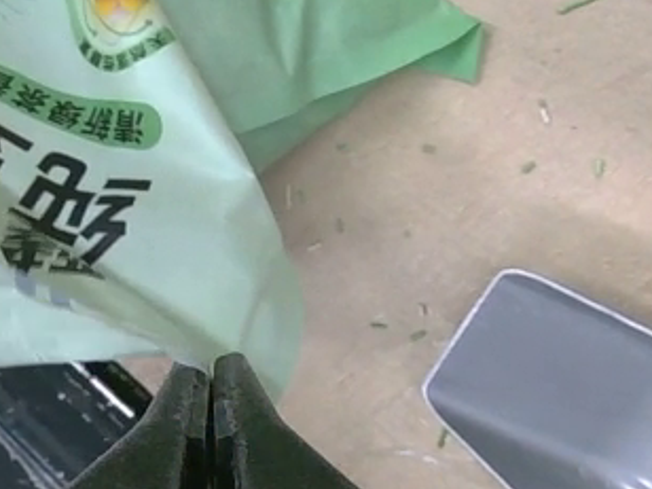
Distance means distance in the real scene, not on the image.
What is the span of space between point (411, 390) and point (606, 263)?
80 millimetres

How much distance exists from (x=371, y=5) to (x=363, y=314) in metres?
0.107

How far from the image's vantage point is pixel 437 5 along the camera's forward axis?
269 millimetres

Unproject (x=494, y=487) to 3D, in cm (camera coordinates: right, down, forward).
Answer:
(5.8, 8.5, 29.7)

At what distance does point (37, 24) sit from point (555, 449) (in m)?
0.198

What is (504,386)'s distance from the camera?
0.858 ft

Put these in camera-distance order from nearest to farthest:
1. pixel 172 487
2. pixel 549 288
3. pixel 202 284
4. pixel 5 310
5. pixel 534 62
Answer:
pixel 172 487
pixel 5 310
pixel 202 284
pixel 549 288
pixel 534 62

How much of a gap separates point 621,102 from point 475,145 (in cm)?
4.4

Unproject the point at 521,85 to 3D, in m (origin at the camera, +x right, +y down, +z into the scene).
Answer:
(0.060, -0.049, 0.268)

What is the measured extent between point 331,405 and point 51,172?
0.559 ft

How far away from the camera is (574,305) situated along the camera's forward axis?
247 mm

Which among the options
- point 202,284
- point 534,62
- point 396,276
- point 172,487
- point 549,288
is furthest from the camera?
point 396,276

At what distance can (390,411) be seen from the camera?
308 mm

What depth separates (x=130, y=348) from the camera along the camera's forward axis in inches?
6.13

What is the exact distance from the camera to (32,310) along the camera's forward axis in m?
0.152

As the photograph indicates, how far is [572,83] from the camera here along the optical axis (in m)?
0.262

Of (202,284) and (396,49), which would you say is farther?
(396,49)

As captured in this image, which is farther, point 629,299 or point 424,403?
point 424,403

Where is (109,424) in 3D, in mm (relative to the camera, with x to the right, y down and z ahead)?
(-97, 81, 363)

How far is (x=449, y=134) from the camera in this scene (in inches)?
11.02

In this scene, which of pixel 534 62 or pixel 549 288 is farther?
pixel 534 62

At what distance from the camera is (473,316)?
252mm
